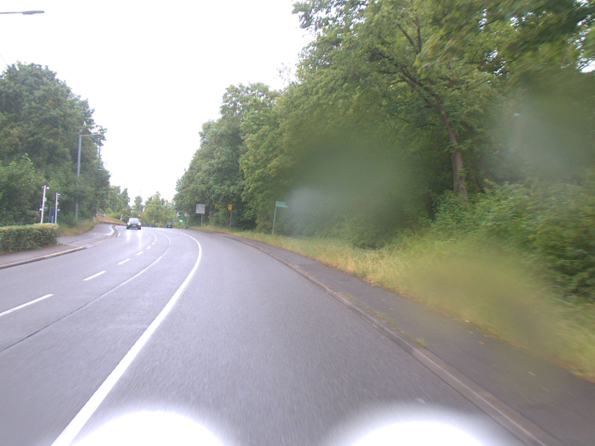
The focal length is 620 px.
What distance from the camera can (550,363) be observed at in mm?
6688

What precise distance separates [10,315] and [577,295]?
9969mm

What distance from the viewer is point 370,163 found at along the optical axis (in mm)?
24952

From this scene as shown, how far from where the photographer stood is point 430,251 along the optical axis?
20.8m

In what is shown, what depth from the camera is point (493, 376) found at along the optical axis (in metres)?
6.03

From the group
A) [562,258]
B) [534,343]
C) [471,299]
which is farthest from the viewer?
[562,258]

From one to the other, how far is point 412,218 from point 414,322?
15.0m

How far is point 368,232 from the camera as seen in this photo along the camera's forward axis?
87.6 feet

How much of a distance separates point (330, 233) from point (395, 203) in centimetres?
1125

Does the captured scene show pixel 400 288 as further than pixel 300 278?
No

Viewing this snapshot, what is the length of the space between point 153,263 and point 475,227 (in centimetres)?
1100

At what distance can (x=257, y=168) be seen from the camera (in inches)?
1946

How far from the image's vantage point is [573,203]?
13552mm

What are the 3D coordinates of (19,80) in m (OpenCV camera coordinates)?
(-25.08, -12.27, 55.11)

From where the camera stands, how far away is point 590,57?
6380 millimetres

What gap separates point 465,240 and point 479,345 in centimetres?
1211

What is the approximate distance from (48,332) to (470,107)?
54.4 ft

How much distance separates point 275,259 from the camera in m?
25.9

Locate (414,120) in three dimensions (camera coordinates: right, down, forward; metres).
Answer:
(4.15, -3.47, 22.32)

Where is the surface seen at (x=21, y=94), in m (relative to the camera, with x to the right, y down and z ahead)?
(-24.28, -10.75, 53.82)

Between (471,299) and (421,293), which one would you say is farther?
(421,293)

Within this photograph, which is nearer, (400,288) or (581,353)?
(581,353)

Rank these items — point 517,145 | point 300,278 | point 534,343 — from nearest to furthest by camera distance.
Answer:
point 534,343
point 300,278
point 517,145
